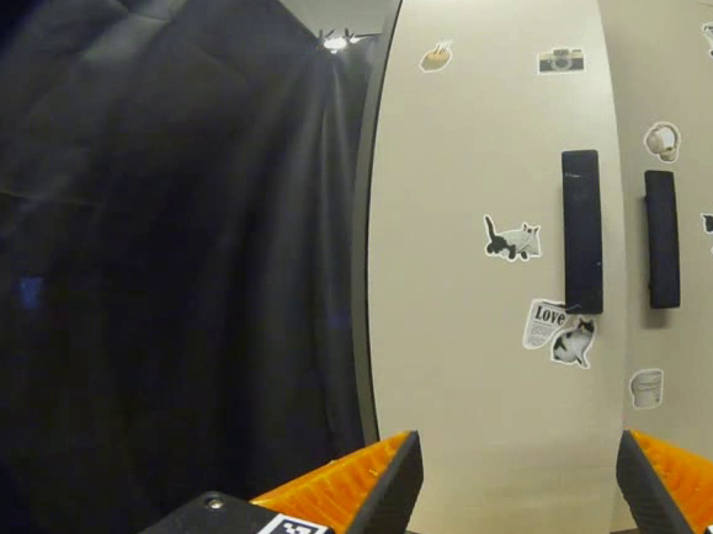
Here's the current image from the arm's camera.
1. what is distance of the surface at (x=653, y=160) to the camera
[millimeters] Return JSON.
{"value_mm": 284}
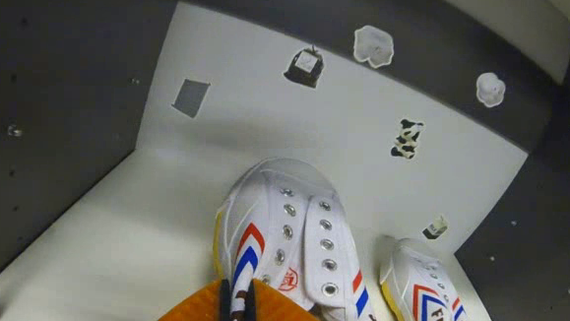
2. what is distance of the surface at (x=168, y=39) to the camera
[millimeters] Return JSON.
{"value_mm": 244}
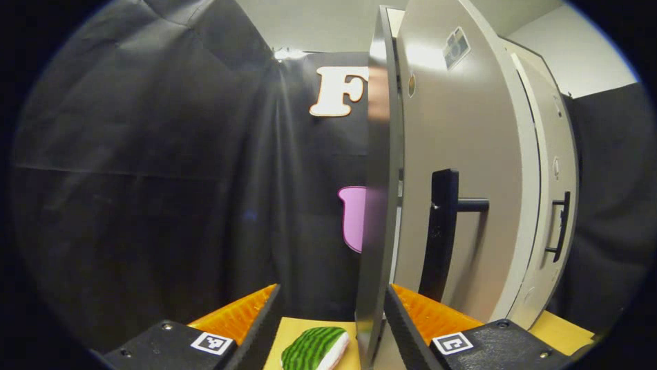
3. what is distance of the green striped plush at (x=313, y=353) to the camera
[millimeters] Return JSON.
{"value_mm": 399}
